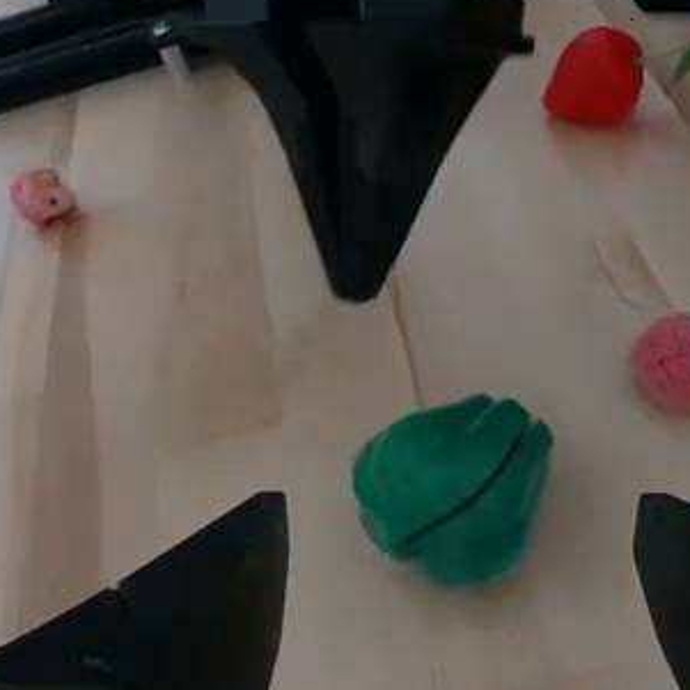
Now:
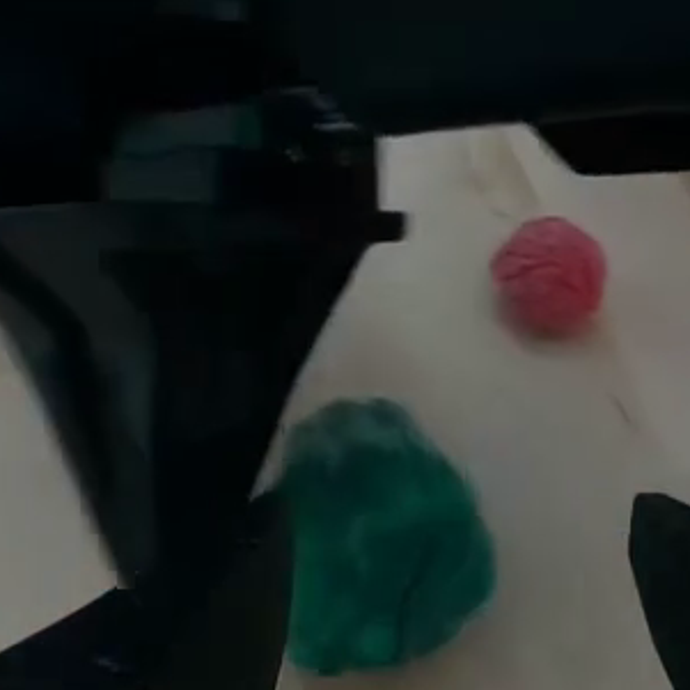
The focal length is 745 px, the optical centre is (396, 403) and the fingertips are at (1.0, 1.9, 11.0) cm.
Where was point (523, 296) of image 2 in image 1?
[660, 383]
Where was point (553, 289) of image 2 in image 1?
[687, 377]
